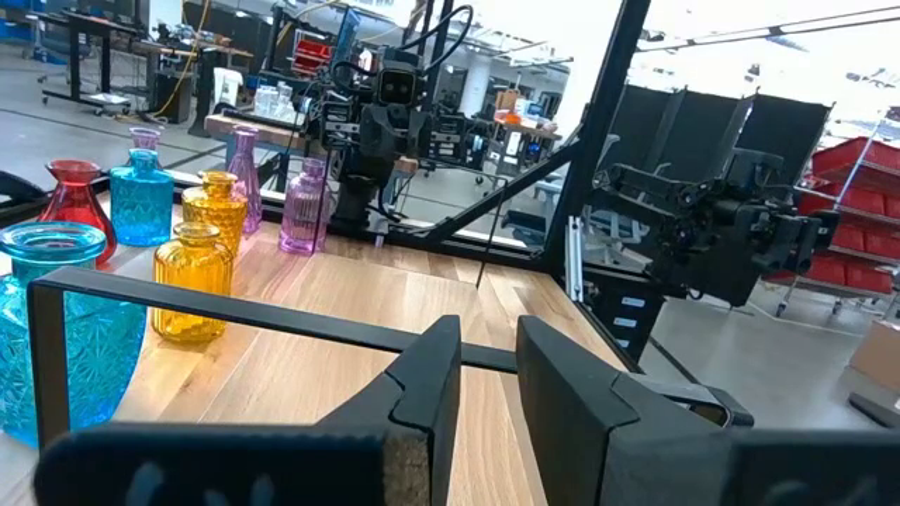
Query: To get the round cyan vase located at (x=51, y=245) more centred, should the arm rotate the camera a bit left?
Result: yes
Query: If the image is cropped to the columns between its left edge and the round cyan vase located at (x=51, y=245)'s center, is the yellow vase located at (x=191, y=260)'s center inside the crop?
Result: no
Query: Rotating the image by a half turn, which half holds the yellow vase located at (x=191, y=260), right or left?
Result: right
